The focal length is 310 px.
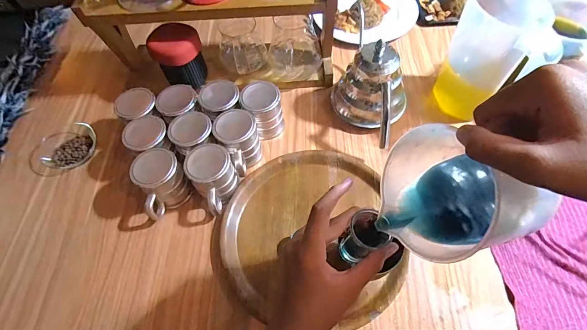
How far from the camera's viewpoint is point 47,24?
2.506ft

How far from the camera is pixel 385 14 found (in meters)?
0.762

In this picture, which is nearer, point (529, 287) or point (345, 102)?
point (529, 287)

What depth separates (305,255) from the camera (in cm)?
28.4

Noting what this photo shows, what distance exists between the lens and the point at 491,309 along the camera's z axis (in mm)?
443

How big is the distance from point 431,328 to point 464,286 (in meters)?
0.083

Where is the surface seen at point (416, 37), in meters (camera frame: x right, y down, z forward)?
(0.288, -0.301, 0.737)

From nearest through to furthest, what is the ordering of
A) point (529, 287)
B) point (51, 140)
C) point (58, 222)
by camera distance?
point (529, 287)
point (58, 222)
point (51, 140)

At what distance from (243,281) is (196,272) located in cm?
8.3

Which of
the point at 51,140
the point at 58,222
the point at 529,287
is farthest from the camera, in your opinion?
the point at 51,140

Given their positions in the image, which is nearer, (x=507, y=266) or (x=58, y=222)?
(x=507, y=266)

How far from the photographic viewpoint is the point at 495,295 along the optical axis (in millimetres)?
451

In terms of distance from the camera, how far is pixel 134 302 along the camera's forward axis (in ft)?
1.554

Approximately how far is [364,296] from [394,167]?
234mm

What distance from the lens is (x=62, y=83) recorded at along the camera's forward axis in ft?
2.327

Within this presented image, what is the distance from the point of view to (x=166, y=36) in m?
0.589

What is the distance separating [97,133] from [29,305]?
307 mm

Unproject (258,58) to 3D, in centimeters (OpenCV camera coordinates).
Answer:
(-7.5, -22.6, 66.7)

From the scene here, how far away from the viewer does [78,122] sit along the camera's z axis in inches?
24.34

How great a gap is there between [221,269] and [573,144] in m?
0.442

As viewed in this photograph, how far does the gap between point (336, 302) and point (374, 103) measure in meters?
0.387

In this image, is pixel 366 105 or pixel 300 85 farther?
pixel 300 85

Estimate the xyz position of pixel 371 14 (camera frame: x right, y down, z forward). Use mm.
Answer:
(183, -351, 733)
